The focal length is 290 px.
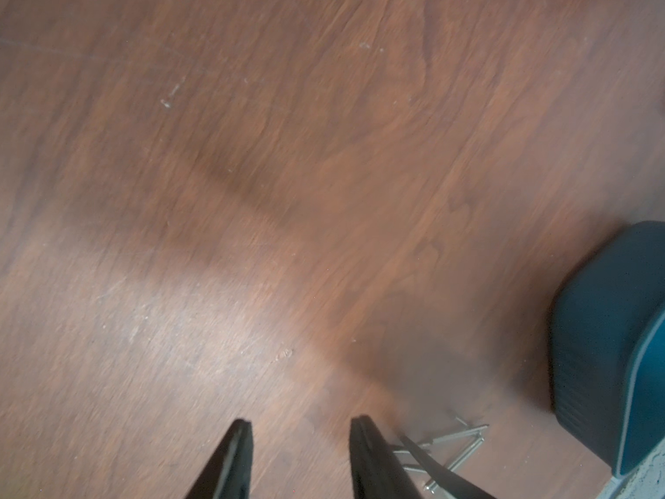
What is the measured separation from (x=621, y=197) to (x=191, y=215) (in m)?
0.361

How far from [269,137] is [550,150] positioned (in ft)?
0.675

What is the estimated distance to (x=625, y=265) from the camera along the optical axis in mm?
264

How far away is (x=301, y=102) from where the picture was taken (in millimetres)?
131

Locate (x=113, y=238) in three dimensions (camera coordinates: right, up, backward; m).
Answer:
(-0.089, 0.004, -0.111)

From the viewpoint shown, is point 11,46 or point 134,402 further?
point 134,402

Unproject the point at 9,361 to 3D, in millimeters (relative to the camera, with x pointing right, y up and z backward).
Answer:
(-130, -42, -105)

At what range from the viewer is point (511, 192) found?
21.8cm

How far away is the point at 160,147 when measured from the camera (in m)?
0.110

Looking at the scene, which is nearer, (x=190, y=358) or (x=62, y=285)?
(x=62, y=285)

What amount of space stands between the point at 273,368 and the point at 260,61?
0.145 metres

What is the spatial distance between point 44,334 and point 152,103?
3.82 inches

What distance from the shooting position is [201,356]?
0.144 meters

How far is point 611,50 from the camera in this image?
22.0 cm

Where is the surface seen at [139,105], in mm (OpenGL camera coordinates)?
(-72, 50, -103)

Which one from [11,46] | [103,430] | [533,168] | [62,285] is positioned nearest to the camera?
[11,46]

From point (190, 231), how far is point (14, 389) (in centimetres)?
9.4

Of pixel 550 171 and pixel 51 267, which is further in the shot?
pixel 550 171

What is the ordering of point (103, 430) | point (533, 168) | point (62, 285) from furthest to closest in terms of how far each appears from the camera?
1. point (533, 168)
2. point (103, 430)
3. point (62, 285)

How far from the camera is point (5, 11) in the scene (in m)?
0.081

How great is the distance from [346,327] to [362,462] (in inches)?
4.07

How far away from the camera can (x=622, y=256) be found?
272mm

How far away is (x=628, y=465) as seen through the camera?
33.7cm
